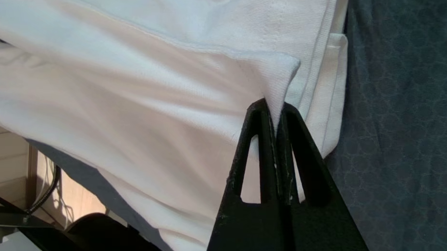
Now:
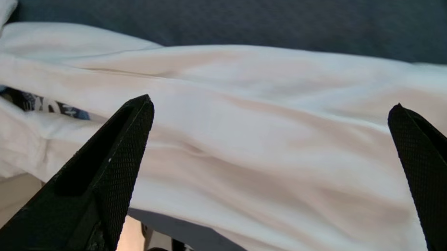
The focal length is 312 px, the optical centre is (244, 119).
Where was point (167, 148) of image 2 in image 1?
[59, 73]
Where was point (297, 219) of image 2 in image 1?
[160, 161]
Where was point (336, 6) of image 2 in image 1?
out of view
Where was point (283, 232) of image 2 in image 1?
[148, 175]
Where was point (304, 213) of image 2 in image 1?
[168, 155]
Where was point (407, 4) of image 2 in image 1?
out of view
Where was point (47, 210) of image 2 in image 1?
on the gripper
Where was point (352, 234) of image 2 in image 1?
[209, 184]
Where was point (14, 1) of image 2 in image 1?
out of view
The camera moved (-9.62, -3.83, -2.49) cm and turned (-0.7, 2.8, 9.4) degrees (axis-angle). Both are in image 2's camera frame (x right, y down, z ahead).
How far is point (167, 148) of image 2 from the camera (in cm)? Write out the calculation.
Match in image 1: (59, 73)
Lens distortion: small
Without the rotation = (59, 73) rotated by (0.7, -2.8, -9.4) degrees = (32, 101)
Disparity in x = 32 − 167 = -135 px
Pixels from centre = 32 − 244 = -212 px
Depth = (focal length × move right − pixels from centre × move ahead) ÷ disparity = (312 × (-9.62) − (-212) × (-2.49)) ÷ (-135) = (-3001.44 − 527.88) ÷ (-135) = -3529.32 ÷ (-135) = 26.1 cm
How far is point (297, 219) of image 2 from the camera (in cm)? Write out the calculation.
Match in image 1: (160, 161)
Lens distortion: small
Without the rotation = (160, 161) rotated by (0.7, -2.8, -9.4) degrees = (151, 172)
Disparity in x = 151 − 297 = -146 px
Pixels from centre = 151 − 244 = -93 px
Depth = (focal length × move right − pixels from centre × move ahead) ÷ disparity = (312 × (-9.62) − (-93) × (-2.49)) ÷ (-146) = (-3001.44 − 231.57) ÷ (-146) = -3233.01 ÷ (-146) = 22.1 cm
